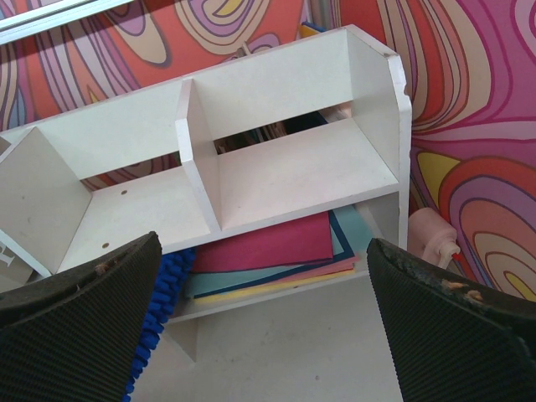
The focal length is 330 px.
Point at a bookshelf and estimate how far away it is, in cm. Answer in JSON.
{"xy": [350, 161], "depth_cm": 36.5}
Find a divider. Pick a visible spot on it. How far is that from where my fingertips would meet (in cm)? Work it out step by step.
Where the fingertips would meet: pixel (263, 243), depth ≈ 14.9 cm
Divider: pixel (198, 152), depth ≈ 30.2 cm
Ahead = object depth − fingertip depth = 30.2 − 14.9 = 15.3 cm
Right of the fingertips ≈ -6.1 cm
Down from the fingertips ≈ -6.5 cm
Straight-line distance = √(ahead² + right² + down²) = √(15.3² + (-6.1)² + (-6.5)²) = 17.7 cm
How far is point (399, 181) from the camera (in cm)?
32.2
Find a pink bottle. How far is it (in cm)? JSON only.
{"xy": [432, 238], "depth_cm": 49.3}
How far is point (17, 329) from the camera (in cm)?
6.5
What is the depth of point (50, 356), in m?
0.075
